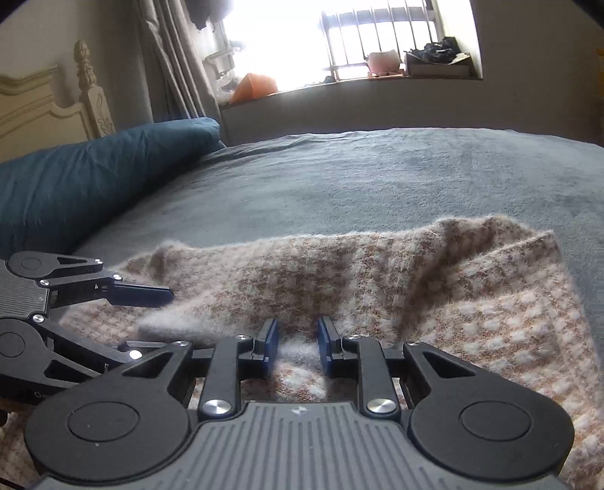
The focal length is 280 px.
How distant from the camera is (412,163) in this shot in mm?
409

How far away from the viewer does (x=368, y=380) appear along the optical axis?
2.67 inches

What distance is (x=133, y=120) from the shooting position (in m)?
1.183

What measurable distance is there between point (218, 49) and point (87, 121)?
1.338 metres

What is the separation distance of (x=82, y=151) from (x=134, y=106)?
0.892m

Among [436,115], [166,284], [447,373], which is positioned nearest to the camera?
[447,373]

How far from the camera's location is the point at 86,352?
0.332ft

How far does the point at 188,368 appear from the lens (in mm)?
78

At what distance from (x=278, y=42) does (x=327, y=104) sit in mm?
1057

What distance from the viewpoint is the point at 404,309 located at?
138mm

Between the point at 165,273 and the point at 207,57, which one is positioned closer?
the point at 165,273

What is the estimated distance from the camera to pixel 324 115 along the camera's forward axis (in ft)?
4.167

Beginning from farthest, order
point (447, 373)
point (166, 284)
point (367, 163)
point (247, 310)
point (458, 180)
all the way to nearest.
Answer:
point (367, 163) → point (458, 180) → point (166, 284) → point (247, 310) → point (447, 373)

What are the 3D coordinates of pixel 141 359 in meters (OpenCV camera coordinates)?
(-0.048, 0.031, 0.072)

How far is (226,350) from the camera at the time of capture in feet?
0.275

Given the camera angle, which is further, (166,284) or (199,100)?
(199,100)

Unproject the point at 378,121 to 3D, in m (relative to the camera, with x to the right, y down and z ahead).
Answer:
(0.372, -0.654, 1.203)

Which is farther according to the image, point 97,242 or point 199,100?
point 199,100

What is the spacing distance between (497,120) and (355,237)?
1.340 metres

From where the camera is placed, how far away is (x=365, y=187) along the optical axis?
0.360 meters

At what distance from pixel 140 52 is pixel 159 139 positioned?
3.648ft

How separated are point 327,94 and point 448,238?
130.9 cm

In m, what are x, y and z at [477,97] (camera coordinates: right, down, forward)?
(0.821, -0.746, 0.957)
